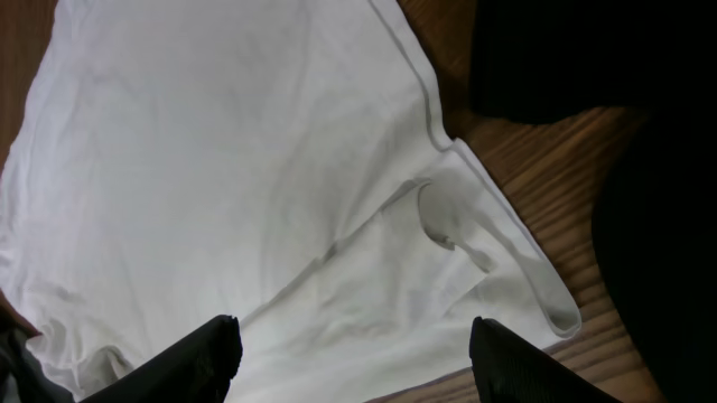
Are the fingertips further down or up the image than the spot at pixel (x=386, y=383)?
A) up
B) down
A) up
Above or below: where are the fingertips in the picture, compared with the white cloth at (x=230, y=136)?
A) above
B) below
B) below
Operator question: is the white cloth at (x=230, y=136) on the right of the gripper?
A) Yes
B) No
B) No
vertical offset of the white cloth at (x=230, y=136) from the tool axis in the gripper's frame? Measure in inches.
up 0.6 inches
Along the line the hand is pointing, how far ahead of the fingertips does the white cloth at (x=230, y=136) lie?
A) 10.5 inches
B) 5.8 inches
B) 5.8 inches
